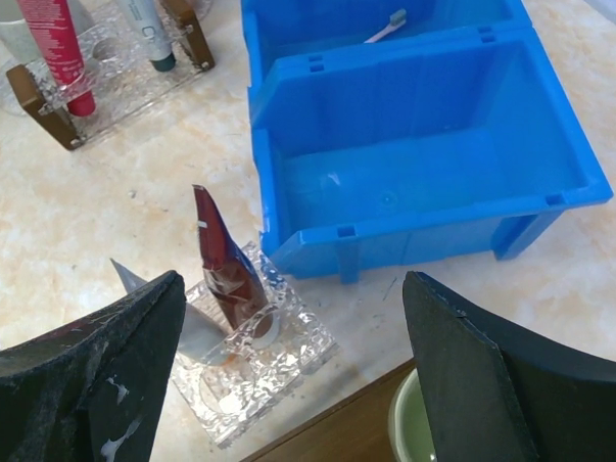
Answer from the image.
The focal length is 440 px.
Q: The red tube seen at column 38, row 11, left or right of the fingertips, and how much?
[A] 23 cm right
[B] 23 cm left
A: [B]
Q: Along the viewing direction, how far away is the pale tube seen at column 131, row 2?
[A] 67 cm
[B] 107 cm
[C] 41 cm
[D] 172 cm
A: [C]
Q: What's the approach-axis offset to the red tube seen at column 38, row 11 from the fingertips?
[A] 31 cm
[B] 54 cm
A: [A]
